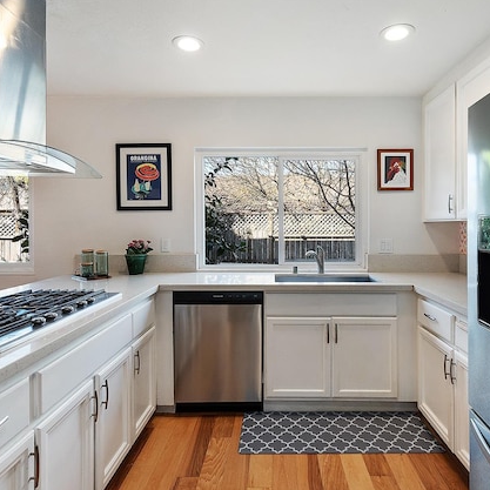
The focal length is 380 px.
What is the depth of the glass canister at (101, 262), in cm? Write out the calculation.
Edges: (101, 250), (102, 277)
Real size: about 19.9 cm
Apparent size = sqrt((102 - 101)^2 + (277 - 250)^2) = 27 px
Distance = focal length * real size / apparent size = 380 * 19.9 / 27 = 280.1 cm
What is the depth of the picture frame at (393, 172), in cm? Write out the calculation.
Edges: (395, 148), (395, 190)
Real size: about 34.1 cm
Apparent size = 190 - 148 = 42 px
Distance = focal length * real size / apparent size = 380 * 34.1 / 42 = 308.5 cm
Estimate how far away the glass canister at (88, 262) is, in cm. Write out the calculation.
Edges: (87, 249), (87, 278)
Real size: about 20.8 cm
Apparent size = 278 - 249 = 29 px
Distance = focal length * real size / apparent size = 380 * 20.8 / 29 = 272.6 cm
